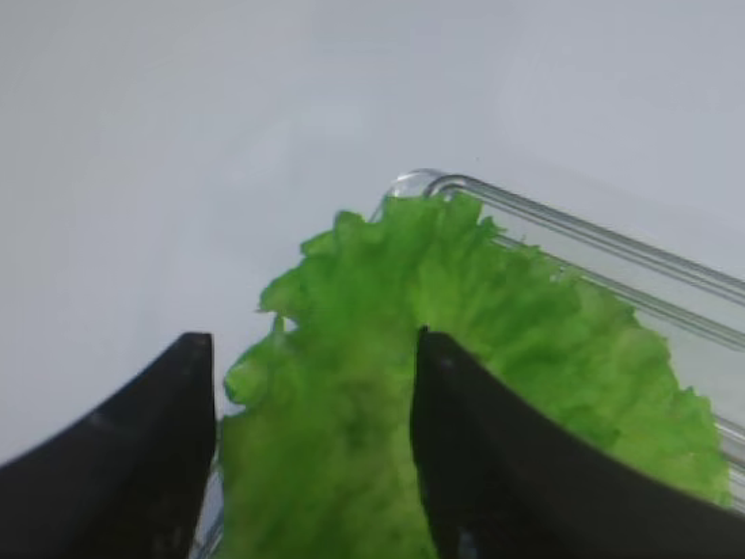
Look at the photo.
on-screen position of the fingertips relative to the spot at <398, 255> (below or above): below
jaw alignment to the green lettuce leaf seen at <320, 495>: right: 0.2 cm; down: 2.8 cm
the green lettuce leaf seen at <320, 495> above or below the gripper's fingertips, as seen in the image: below
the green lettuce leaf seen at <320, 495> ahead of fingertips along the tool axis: 1.4 cm
